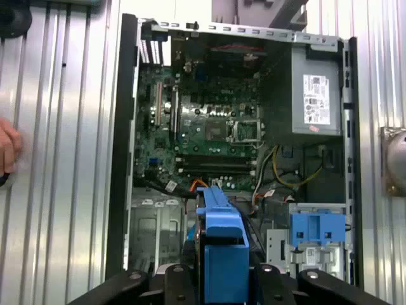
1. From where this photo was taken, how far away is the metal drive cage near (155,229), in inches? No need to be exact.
20 inches
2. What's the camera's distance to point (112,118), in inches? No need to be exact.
20 inches
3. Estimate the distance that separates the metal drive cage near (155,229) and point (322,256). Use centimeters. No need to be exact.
30 centimeters
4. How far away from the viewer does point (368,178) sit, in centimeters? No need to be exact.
57 centimeters
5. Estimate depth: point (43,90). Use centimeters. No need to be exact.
51 centimeters
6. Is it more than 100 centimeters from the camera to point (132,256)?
No
